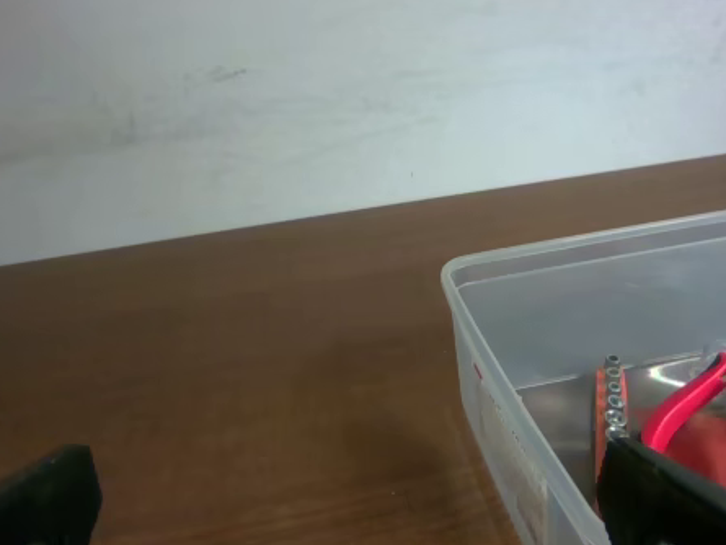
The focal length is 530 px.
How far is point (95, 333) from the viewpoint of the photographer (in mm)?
458

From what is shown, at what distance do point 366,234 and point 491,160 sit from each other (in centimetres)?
18.5

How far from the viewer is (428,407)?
0.341 m

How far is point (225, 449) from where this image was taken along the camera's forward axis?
1.069ft

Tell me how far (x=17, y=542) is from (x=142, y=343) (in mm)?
390

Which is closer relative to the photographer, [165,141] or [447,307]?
[447,307]

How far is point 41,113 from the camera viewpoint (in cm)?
54.5

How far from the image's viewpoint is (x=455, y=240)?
1.777ft

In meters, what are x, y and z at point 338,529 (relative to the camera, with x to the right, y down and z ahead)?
(-0.013, 0.133, 0.271)

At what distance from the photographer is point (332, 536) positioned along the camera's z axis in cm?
26.8

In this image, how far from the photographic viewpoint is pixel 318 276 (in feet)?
1.662

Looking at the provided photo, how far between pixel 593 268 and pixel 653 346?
8.0 centimetres

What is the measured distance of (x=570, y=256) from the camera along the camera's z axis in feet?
0.992

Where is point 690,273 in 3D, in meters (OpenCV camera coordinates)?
(0.196, 0.001, 0.318)

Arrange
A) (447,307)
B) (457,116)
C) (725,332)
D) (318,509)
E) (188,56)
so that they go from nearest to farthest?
(318,509) < (725,332) < (447,307) < (188,56) < (457,116)

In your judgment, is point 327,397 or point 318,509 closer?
point 318,509

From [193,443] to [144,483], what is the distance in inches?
1.46

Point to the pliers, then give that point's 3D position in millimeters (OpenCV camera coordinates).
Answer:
(705, 387), at (181, 61, 281)
